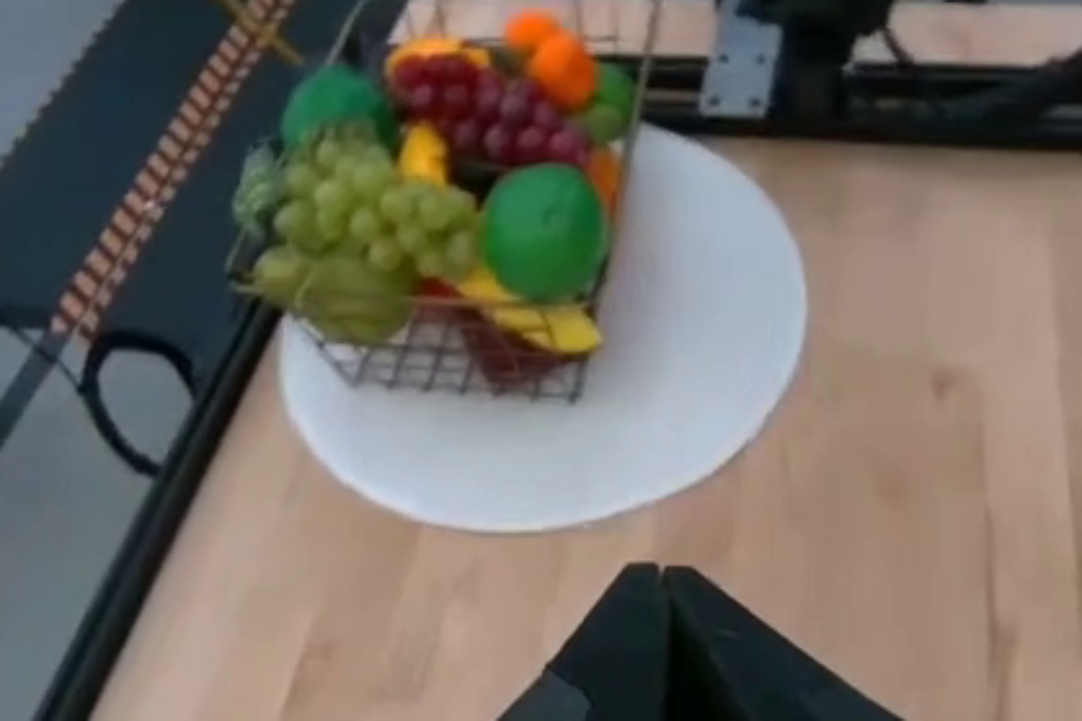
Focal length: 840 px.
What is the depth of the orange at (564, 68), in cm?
52.8
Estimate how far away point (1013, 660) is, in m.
0.437
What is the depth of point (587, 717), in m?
0.066
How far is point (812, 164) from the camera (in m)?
0.636
